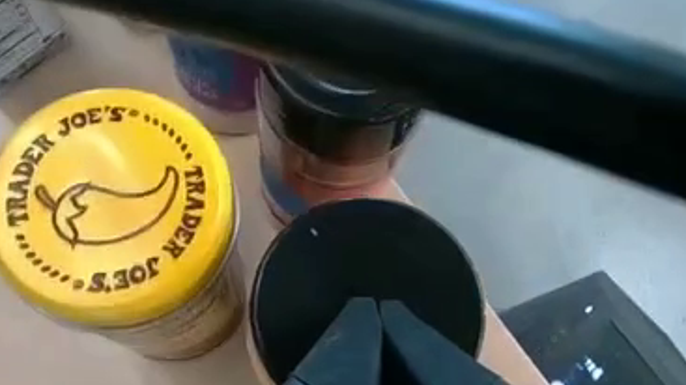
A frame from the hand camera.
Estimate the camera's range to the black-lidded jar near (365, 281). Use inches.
Seen from the camera, the black-lidded jar near (365, 281) lies at a depth of 5 inches.
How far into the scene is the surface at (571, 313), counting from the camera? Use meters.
Along the camera's viewing axis, the surface at (571, 313) is 0.70 meters out.
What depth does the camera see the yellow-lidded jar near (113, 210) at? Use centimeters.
From where the picture was taken, the yellow-lidded jar near (113, 210) is about 11 centimeters away.
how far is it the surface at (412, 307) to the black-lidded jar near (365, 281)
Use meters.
The surface at (412, 307) and the black-lidded jar near (365, 281) are 0.01 meters apart.
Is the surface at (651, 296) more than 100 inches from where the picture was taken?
nope
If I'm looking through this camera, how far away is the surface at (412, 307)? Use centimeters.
Seen from the camera, the surface at (412, 307) lies at a depth of 12 centimeters.
